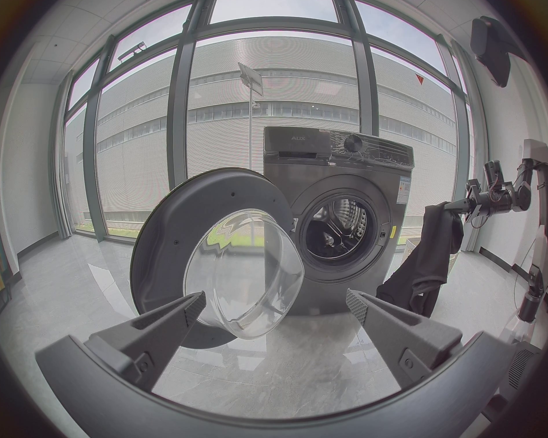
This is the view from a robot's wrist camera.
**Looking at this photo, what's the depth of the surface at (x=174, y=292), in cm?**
20.9 centimetres.

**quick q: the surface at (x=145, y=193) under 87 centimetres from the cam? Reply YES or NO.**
NO.

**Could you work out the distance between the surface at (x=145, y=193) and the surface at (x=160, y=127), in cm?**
60.9 centimetres.

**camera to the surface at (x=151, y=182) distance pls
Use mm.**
1060 millimetres.

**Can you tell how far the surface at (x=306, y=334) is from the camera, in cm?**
58.2 centimetres.

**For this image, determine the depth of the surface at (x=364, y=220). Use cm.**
56.9 centimetres.

